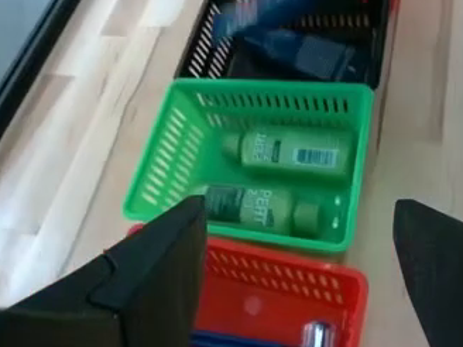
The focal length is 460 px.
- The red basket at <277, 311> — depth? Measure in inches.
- 11.8 inches from the camera.
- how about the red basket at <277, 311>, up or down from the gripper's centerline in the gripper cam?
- Head down to aim at the red basket at <277, 311>.
